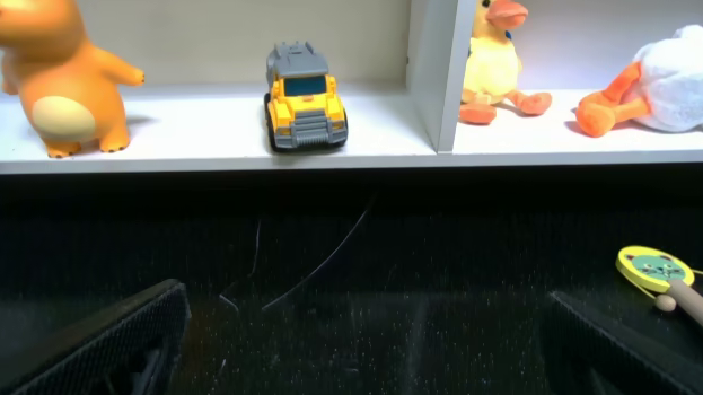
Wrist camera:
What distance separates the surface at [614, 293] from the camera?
about 29.5 cm
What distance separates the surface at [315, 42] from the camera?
about 42.2 cm
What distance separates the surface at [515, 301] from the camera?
about 28.7 cm
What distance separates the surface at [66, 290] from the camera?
about 29.6 cm
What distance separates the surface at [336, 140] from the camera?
about 27.3 cm
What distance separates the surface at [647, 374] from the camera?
about 6.4 cm
